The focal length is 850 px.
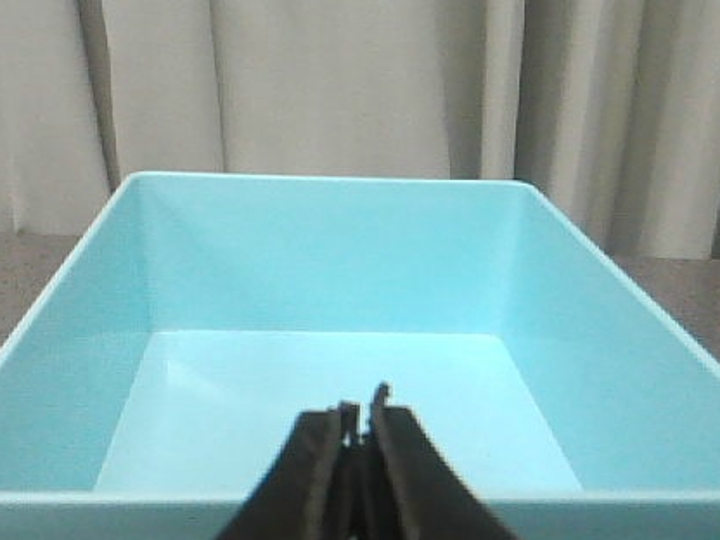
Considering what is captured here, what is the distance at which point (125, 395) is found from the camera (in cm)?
43.9

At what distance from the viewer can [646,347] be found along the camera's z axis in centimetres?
33.6

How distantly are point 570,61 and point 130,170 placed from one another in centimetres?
35.9

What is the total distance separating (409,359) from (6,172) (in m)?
0.382

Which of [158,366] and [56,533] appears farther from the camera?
[158,366]

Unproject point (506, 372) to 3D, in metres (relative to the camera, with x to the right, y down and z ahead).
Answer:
(0.085, 0.060, 0.492)

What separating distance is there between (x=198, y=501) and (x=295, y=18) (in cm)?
50.8

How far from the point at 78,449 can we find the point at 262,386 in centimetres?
12.9

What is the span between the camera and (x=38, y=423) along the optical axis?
297 mm

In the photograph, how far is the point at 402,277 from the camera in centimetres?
52.1

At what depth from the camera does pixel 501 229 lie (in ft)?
1.692

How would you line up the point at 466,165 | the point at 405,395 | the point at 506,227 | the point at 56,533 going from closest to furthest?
the point at 56,533, the point at 405,395, the point at 506,227, the point at 466,165

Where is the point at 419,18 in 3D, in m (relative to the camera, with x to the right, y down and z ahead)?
(0.045, -0.190, 0.643)

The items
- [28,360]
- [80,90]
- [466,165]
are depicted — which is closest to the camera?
[28,360]

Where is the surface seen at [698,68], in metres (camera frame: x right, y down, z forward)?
(0.267, -0.159, 0.677)

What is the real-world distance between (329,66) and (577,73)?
7.77 inches

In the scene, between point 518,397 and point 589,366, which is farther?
point 518,397

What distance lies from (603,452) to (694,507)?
153 millimetres

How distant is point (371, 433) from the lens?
0.116m

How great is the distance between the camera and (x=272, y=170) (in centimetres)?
69.3

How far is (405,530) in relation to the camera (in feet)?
0.274

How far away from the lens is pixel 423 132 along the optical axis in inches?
26.55

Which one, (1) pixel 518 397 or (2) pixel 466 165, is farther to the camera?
(2) pixel 466 165
